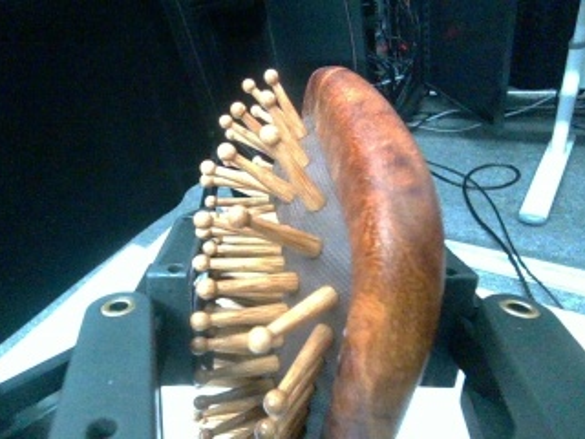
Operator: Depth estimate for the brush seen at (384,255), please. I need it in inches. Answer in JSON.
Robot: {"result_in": 2}
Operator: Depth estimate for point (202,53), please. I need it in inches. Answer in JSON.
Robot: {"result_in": 48}
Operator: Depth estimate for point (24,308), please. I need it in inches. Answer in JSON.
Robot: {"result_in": 39}
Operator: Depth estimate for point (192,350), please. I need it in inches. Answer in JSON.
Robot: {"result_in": 3}
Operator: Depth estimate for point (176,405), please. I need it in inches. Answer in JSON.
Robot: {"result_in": 12}
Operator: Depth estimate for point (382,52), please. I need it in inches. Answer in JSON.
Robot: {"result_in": 65}
